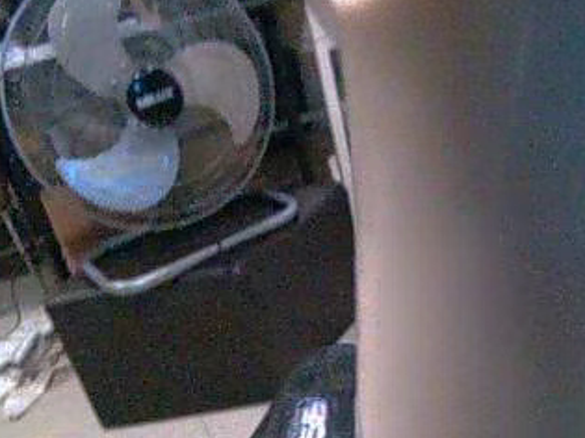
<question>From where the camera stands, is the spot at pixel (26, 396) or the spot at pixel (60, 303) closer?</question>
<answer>spot at pixel (60, 303)</answer>
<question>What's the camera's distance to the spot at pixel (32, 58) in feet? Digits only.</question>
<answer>4.0</answer>
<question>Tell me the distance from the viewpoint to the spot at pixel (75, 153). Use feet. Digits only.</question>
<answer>4.1</answer>
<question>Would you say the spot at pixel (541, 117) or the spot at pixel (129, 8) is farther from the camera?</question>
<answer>spot at pixel (129, 8)</answer>
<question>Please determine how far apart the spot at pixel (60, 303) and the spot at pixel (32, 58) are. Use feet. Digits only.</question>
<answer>1.3</answer>
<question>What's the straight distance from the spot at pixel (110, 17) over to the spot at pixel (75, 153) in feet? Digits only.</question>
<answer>0.7</answer>
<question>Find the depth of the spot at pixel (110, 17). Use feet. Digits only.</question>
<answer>4.1</answer>
